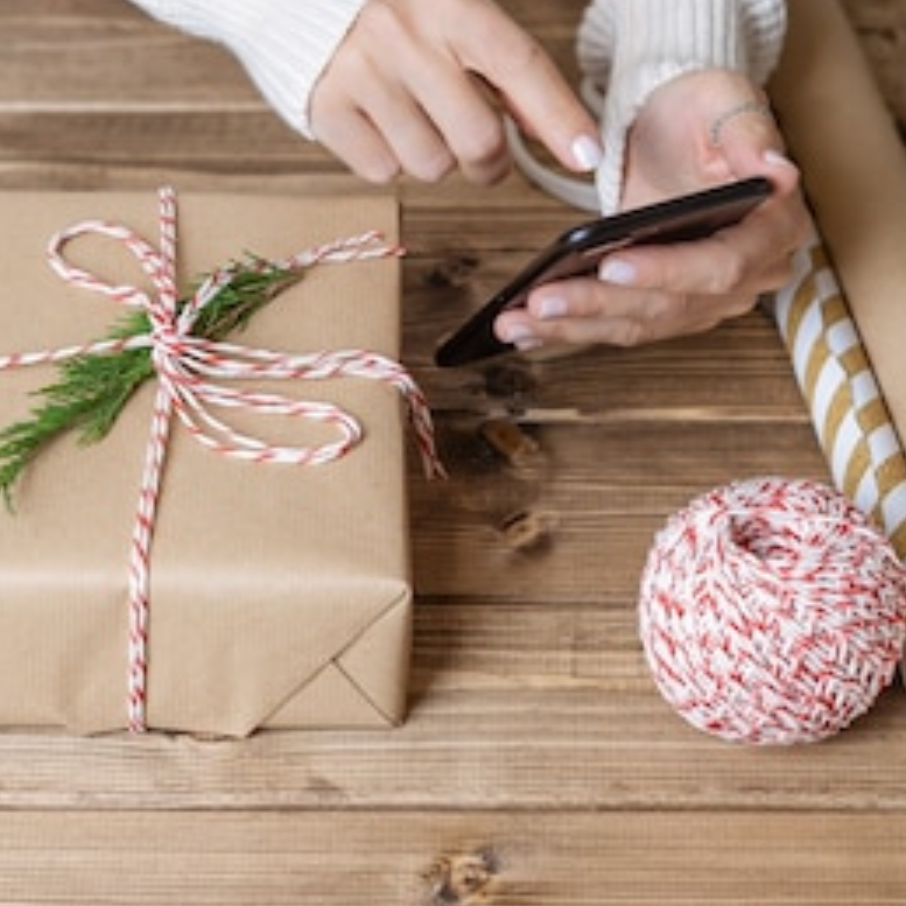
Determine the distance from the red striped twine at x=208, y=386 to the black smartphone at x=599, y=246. Between the red striped twine at x=208, y=386 and the black smartphone at x=599, y=246, the distance is 16.2 cm.
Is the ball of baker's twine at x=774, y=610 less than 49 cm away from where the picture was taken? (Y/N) N
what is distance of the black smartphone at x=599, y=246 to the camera The black smartphone at x=599, y=246 is at a depth of 130.2 cm.
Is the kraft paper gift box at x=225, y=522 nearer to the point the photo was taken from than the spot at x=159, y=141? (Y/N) Y
